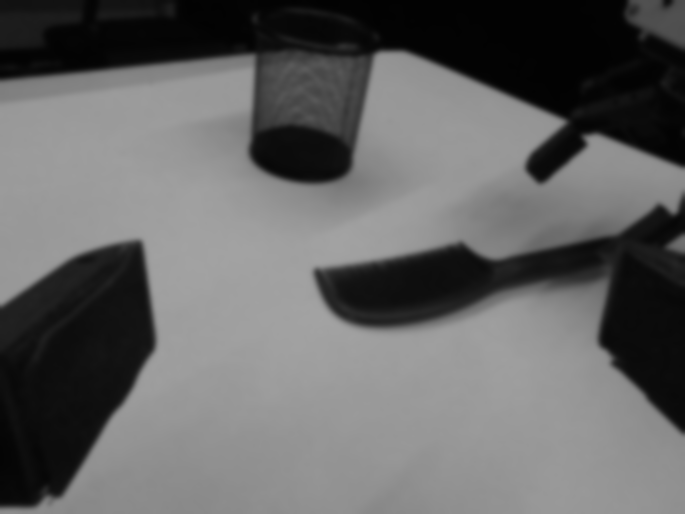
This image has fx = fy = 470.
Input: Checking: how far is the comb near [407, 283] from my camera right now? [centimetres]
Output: The camera is 27.2 cm from the comb near [407, 283].
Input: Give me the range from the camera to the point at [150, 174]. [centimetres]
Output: Looks like 32.2 cm.
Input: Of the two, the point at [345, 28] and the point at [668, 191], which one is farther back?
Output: Farther: the point at [668, 191]
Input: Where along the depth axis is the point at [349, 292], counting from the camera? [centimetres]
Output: The point at [349, 292] sits about 25.9 cm away.
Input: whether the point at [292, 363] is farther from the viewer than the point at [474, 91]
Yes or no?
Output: No
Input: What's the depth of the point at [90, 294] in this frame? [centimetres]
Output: Approximately 7.1 cm.
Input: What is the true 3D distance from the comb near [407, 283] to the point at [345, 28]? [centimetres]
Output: Just about 20.2 cm.
